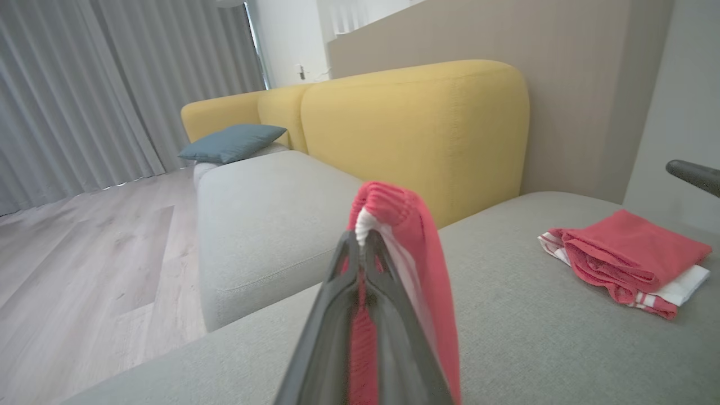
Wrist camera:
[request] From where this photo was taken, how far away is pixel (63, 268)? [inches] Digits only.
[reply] 54.8
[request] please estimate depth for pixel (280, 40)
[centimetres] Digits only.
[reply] 233.7
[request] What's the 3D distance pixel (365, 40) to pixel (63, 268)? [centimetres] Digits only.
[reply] 197.4
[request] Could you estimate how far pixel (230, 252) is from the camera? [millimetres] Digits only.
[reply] 631
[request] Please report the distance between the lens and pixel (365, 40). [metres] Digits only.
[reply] 1.320
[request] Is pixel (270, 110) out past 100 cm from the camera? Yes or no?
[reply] Yes
